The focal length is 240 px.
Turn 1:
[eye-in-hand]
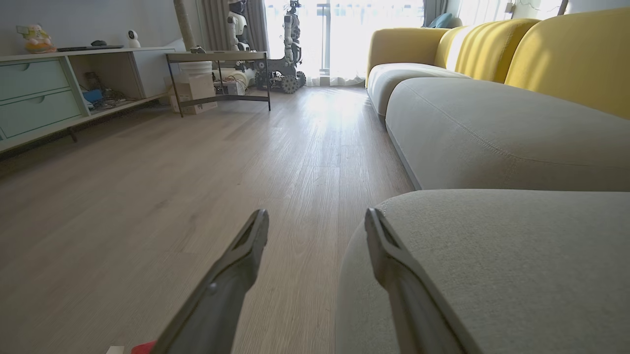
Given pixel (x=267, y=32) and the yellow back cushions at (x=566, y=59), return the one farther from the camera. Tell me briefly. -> Pixel (x=267, y=32) is deeper.
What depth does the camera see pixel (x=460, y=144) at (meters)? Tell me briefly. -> Maybe 0.59m.
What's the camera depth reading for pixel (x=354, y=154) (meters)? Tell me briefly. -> I'd estimate 1.35m.
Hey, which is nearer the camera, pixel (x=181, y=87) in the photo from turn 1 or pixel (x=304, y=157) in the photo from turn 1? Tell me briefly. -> Pixel (x=304, y=157) in the photo from turn 1 is closer to the camera.
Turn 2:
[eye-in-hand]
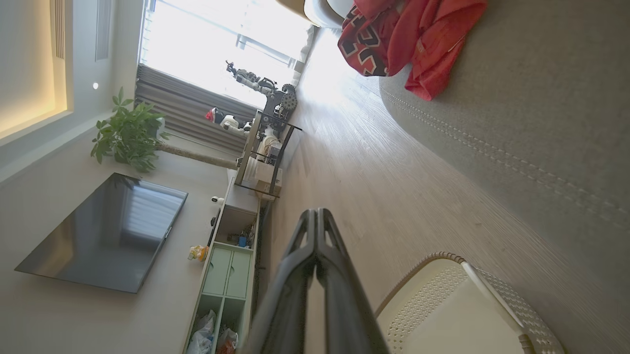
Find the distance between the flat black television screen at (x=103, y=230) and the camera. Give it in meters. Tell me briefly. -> Maybe 2.08m.
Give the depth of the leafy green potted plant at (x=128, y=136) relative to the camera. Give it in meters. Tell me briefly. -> 3.18m or so.
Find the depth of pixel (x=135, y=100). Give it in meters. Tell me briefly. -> It's about 3.78m away.
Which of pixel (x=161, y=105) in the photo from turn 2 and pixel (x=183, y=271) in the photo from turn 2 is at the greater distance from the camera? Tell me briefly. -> Pixel (x=161, y=105) in the photo from turn 2 sits farther back.
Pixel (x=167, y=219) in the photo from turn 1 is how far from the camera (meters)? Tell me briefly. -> Somewhere near 0.85m.
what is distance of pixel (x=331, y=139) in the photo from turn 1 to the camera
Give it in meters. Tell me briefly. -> Depth: 1.58m.
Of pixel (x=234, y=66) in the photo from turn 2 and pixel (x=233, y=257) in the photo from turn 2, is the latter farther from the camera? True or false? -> False.
